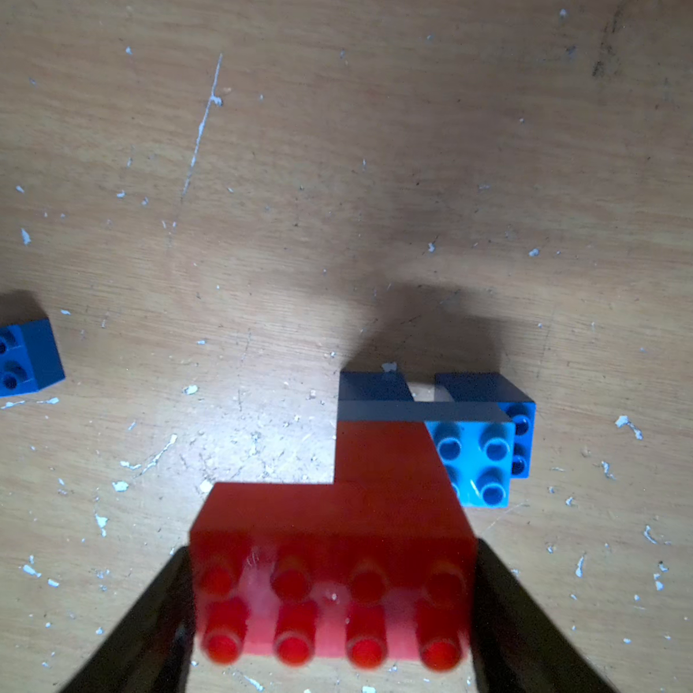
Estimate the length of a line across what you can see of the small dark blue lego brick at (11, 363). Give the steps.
Actual span ≈ 3.0 cm
Opposite edges: (5, 327), (17, 394)
Span in pixels = √((17 - 5)² + (394 - 327)²) = 68 px
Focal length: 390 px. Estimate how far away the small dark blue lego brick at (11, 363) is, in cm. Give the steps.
Distance from the camera = focal length · actual span / span in pixels = 390 · 3.0 / 68 = 17.2 cm
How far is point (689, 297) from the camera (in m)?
0.177
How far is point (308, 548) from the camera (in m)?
0.078
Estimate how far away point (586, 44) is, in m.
0.159
